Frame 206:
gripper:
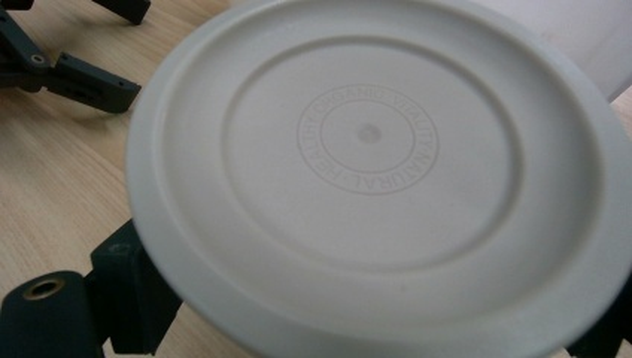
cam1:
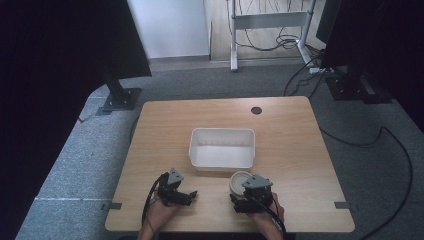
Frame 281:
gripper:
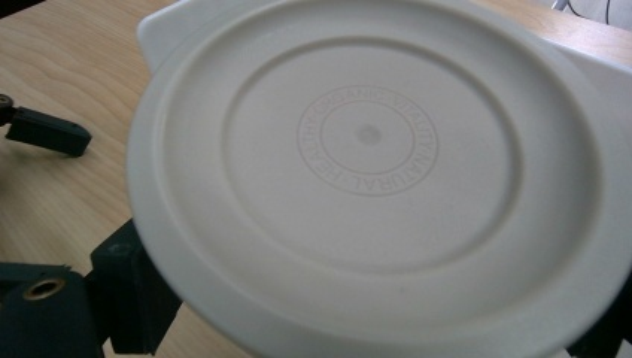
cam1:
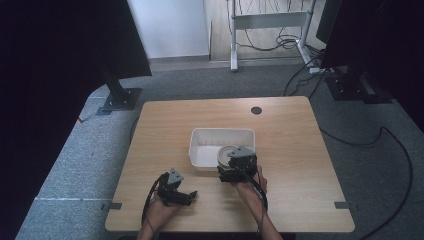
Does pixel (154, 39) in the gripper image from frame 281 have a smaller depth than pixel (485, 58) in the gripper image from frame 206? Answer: nope
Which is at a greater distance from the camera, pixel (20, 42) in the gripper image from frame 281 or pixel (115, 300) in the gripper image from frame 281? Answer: pixel (20, 42) in the gripper image from frame 281
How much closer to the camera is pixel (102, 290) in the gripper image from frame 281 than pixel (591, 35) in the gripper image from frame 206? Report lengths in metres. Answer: 0.134
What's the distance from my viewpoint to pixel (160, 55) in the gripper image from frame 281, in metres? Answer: 0.173
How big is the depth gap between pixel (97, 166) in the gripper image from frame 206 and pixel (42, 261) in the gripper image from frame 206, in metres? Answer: 0.029
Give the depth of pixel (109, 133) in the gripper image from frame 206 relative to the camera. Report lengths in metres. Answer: 0.191
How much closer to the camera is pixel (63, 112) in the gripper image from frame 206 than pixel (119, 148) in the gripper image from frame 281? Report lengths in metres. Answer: 0.032
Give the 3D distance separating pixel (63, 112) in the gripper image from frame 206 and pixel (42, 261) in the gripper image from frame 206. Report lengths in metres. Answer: 0.099
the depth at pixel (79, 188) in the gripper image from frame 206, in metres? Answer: 0.171
